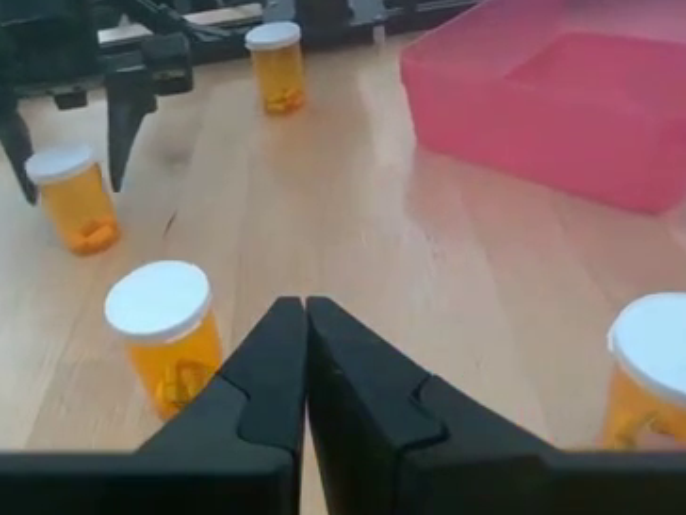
Q1. what depth is pixel <647, 42> at
[centimeters]
A1. 54.6

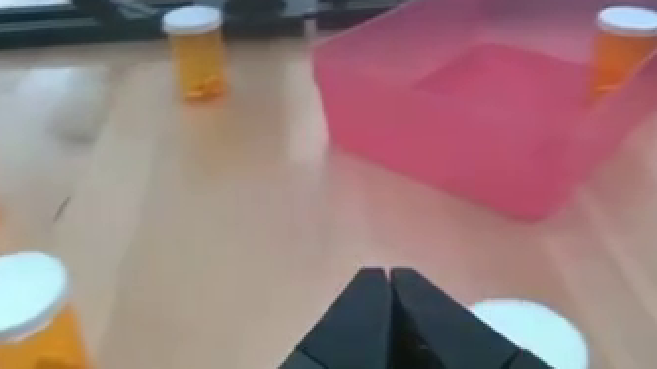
Q2. what depth is pixel <68, 135> at
[centimeters]
A2. 49.5

